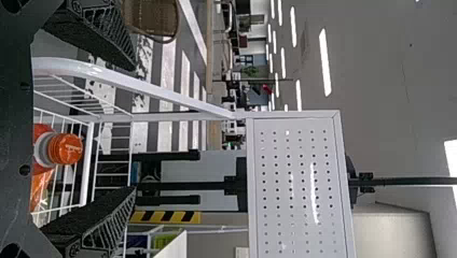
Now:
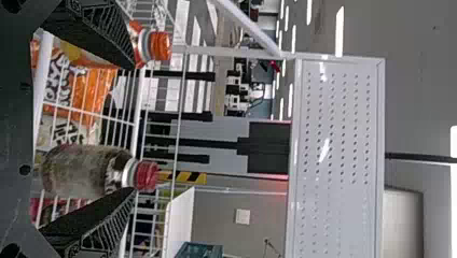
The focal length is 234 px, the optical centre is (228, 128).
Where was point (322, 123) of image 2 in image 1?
[280, 185]
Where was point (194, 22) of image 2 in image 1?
[182, 56]
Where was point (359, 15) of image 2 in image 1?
[340, 36]
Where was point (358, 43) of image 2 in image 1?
[343, 62]
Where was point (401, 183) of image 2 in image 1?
[405, 202]
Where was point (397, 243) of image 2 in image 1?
out of view
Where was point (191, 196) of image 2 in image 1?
[183, 240]
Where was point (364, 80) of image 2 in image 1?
[320, 133]
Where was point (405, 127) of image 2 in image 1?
[400, 143]
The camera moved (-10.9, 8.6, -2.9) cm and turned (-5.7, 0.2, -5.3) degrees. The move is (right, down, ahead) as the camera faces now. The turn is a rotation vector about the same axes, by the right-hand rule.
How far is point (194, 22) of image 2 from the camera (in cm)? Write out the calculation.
Same point in image 1: (182, 56)
Lens distortion: small
Corrected for the turn = (182, 56) rotated by (5.7, -0.2, 5.3) degrees = (188, 25)
Parallax in x = 188 - 194 = -6 px, too small to triangulate
Estimated depth ≈ 438.2 cm
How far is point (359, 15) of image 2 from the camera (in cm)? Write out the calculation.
Same point in image 1: (340, 36)
Lens distortion: small
Corrected for the turn = (340, 36) rotated by (5.7, -0.2, 5.3) degrees = (353, 20)
Parallax in x = 353 - 359 = -6 px, too small to triangulate
Estimated depth ≈ 361.2 cm
